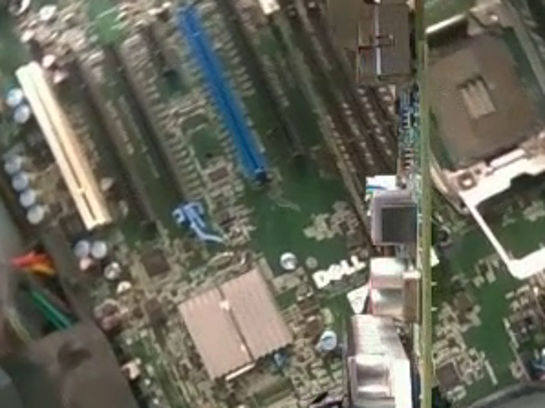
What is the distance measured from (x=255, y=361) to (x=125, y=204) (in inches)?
4.03

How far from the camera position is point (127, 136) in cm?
37.5

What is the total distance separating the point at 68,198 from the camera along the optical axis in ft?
1.23

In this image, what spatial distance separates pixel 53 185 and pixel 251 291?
11.3 cm

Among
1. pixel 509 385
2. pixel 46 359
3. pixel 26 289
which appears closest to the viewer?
pixel 46 359

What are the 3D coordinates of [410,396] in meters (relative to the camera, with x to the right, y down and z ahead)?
(0.025, 0.034, 0.126)

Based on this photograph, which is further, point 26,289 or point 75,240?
point 75,240

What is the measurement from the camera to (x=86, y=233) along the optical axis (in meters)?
0.37

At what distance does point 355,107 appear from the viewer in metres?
0.36

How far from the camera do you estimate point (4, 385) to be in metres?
0.25

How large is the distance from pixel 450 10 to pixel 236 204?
14.7cm

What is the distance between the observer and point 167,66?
1.199 ft

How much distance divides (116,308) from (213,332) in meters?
0.05

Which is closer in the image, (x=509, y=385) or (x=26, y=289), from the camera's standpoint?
(x=26, y=289)

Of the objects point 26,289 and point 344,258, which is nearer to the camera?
point 26,289

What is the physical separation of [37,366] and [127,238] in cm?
10.6

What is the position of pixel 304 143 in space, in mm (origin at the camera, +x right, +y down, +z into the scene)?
(17, -30, 365)

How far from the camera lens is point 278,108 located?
36.0 cm

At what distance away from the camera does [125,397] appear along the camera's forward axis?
334mm

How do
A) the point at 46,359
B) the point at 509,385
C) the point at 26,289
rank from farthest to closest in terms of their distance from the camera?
the point at 509,385
the point at 26,289
the point at 46,359

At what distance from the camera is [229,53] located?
1.213ft

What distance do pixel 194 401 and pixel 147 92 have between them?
158 millimetres

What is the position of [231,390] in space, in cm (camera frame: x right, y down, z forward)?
(-2.0, 9.4, 36.4)
